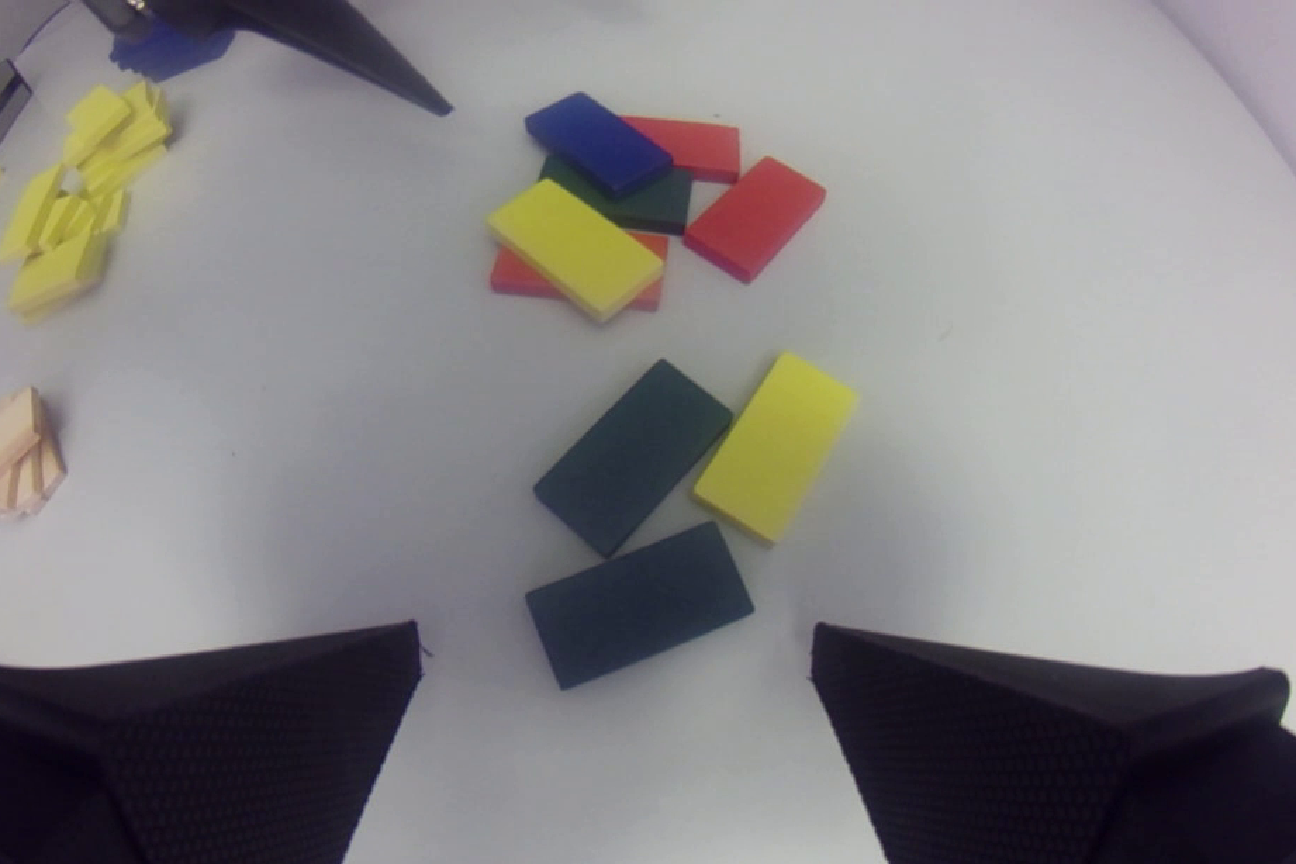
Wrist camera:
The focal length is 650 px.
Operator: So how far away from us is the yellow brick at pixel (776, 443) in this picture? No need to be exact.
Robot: 14 centimetres
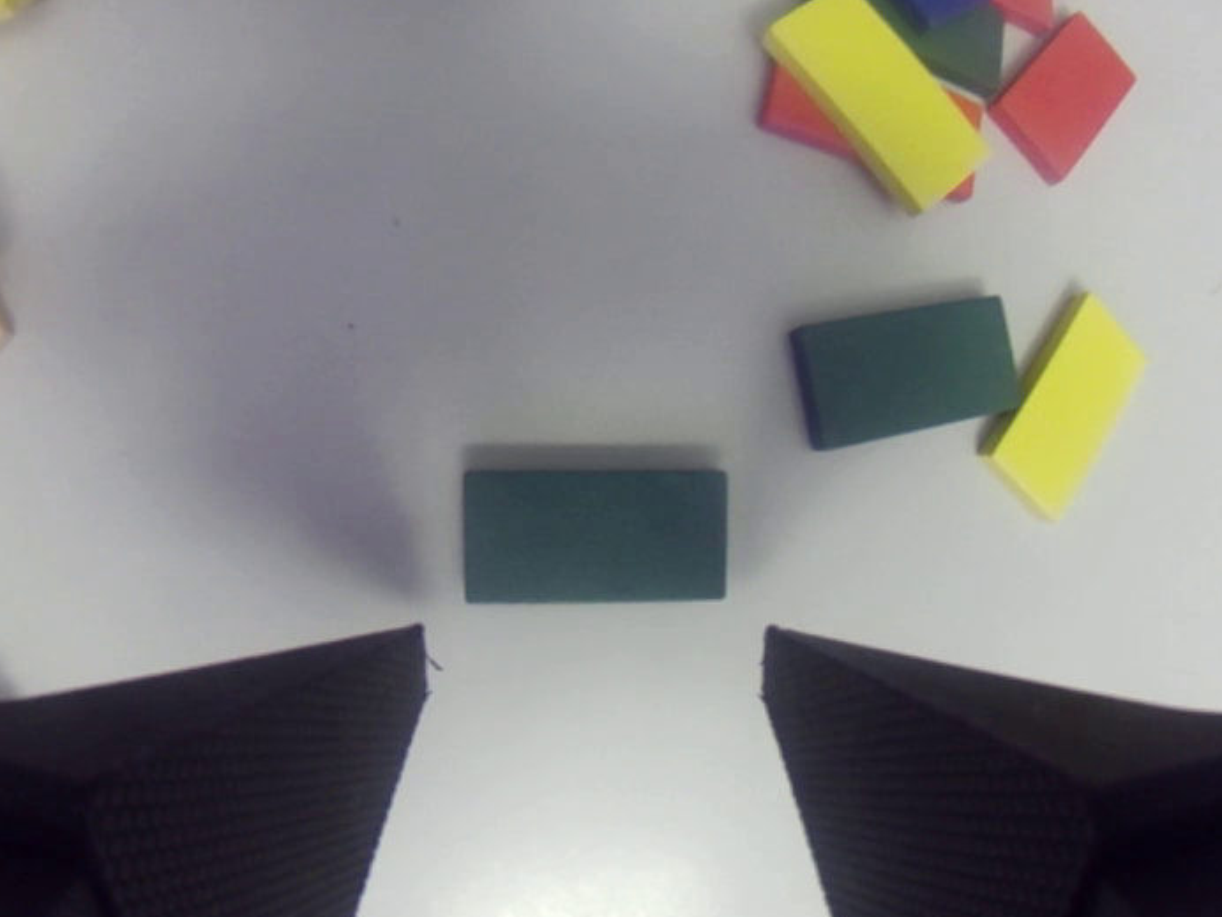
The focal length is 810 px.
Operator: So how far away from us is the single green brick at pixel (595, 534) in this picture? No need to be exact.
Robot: 13 centimetres
